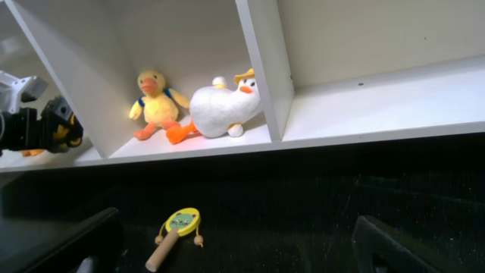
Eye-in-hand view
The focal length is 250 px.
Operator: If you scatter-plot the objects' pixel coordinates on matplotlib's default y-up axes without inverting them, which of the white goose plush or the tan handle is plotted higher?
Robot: The tan handle
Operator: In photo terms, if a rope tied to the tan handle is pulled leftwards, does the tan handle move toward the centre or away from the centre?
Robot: Away from the centre
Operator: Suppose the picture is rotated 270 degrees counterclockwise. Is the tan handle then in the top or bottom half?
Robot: Top
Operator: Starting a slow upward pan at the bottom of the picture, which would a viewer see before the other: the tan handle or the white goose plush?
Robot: The tan handle
